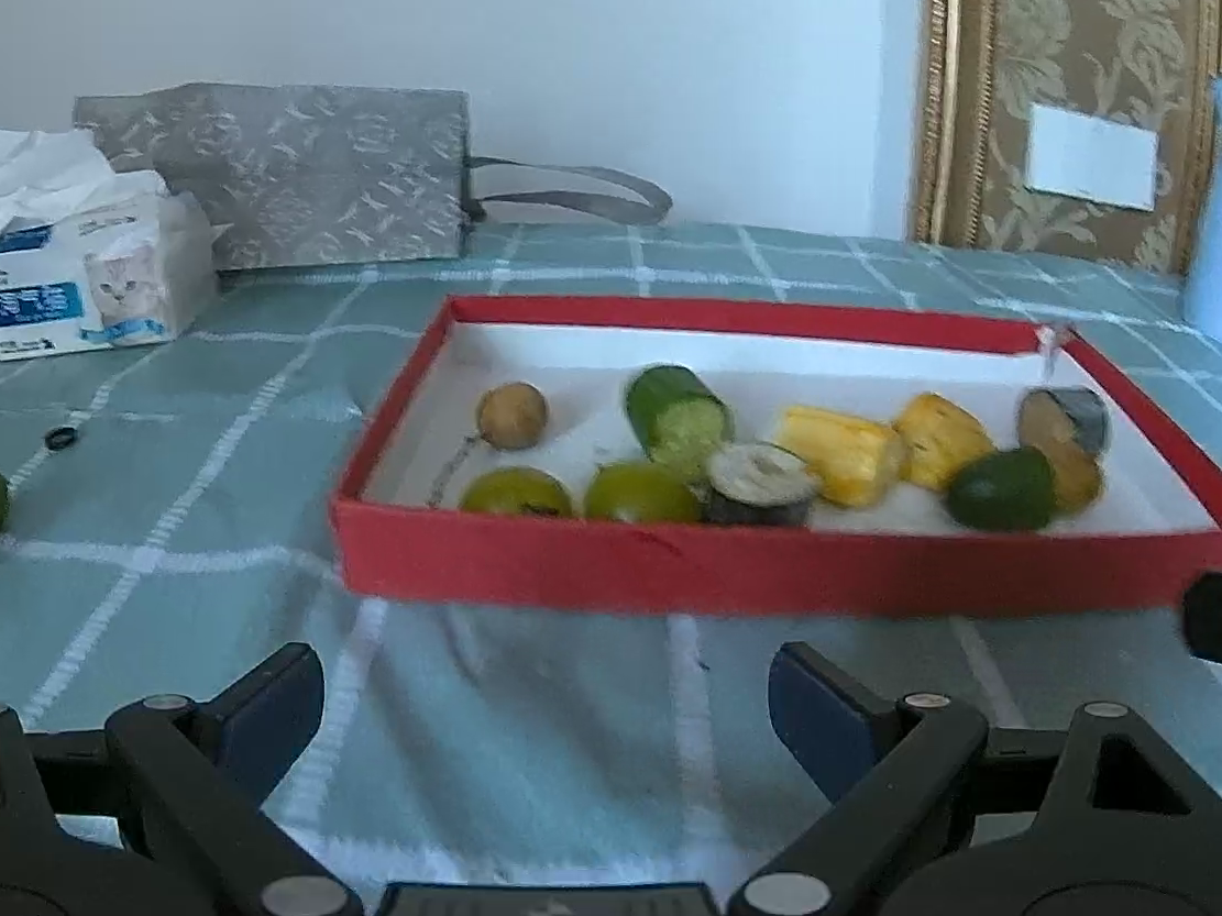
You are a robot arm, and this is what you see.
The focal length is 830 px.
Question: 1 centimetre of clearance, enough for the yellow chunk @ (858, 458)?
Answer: No

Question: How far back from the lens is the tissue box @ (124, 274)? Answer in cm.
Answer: 40.5 centimetres

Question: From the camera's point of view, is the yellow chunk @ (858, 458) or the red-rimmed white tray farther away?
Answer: The yellow chunk

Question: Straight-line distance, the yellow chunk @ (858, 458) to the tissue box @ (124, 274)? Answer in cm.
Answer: 38.1 centimetres

